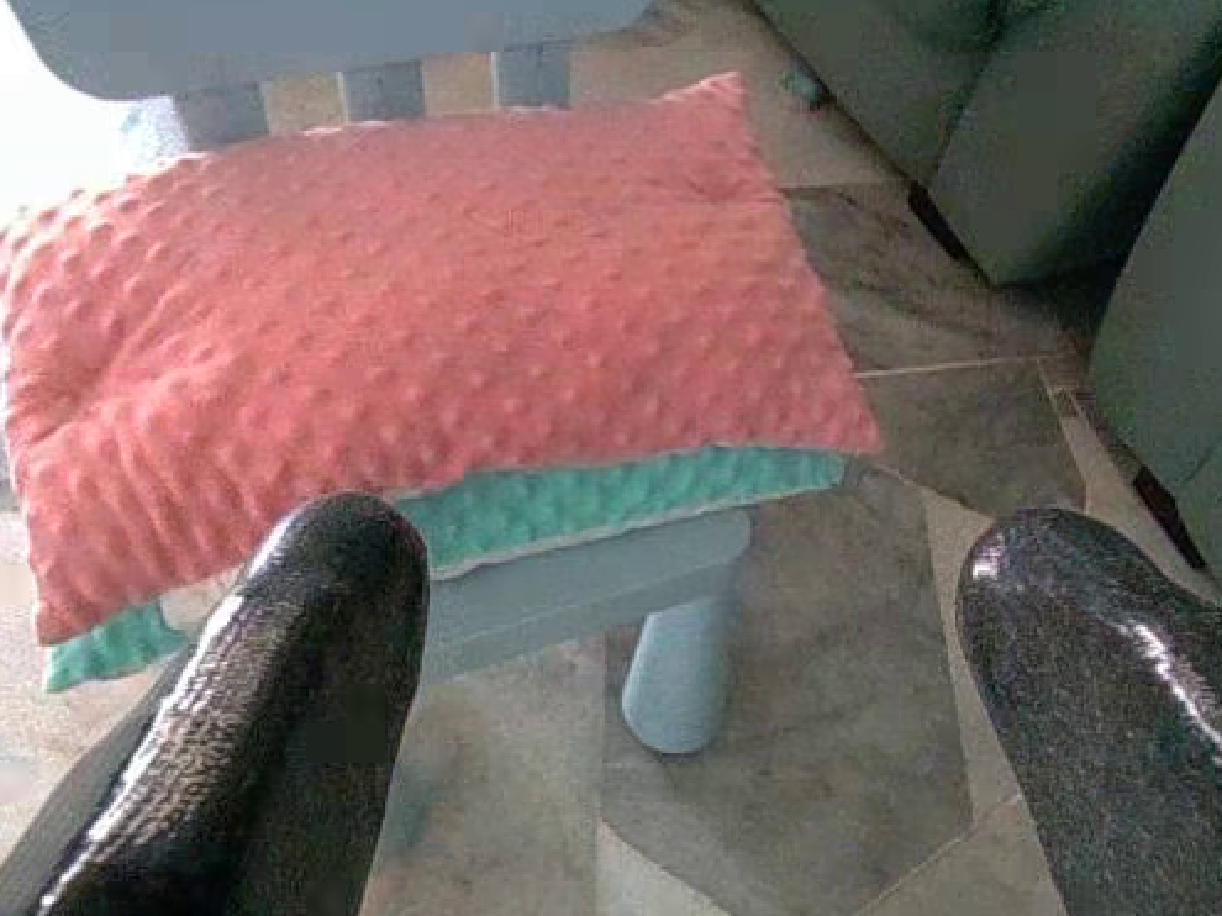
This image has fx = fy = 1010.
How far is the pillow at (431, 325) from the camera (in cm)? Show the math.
Actual span ≈ 39.6 cm
Endpoints: (9, 426), (797, 239)
Span in pixels = √((797 - 9)² + (426 - 239)²) = 810 px
Distance from the camera = focal length × actual span / span in pixels = 1010 × 39.6 / 810 = 49.4 cm
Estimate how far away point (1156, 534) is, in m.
0.986
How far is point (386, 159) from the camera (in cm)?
51.4
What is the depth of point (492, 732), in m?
0.814
